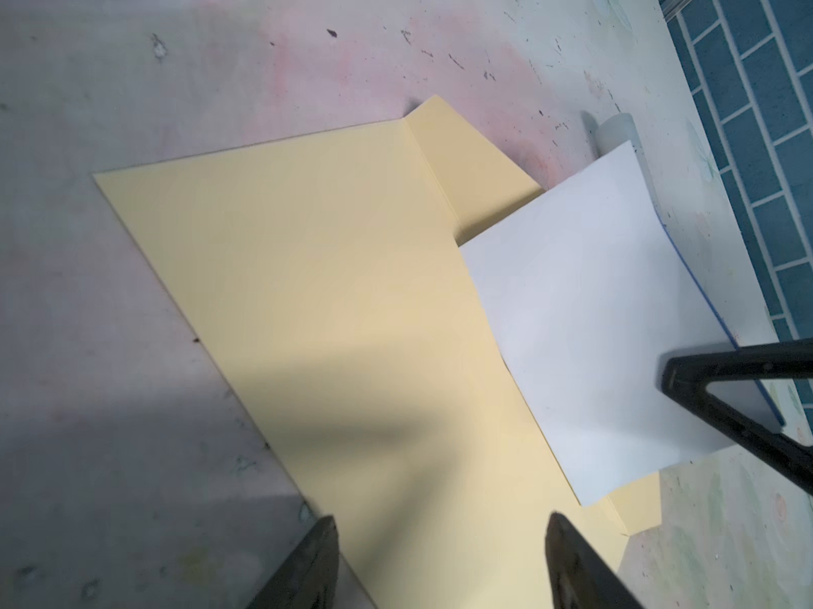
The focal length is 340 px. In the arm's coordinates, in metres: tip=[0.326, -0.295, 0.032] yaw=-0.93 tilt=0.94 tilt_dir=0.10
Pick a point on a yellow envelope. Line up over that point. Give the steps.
Yellow envelope: at (298, 237)
Where the gripper would land: (398, 518)
Error right in the picture ≈ -0.040 m
Error up in the picture ≈ 0.082 m
Picture right, in the arm's axes = (cos(yaw), sin(yaw)) = (cos(-0.93), sin(-0.93)) = (0.598, -0.802)
Picture up, in the arm's axes = (-sin(yaw), cos(yaw)) = (0.802, 0.598)
Move = error right · picture right + error up · picture up = -0.040 · (0.598, -0.802) + 0.082 · (0.802, 0.598) = (0.042, 0.081) m
Target = tip + move = (0.326, -0.295) + (0.042, 0.081) = (0.368, -0.214) m
Length of the move = √(0.042² + 0.081²) = 0.091 m
Lined up to begin with (within 0.02 m)? 0.091 ≥ 0.02, so no
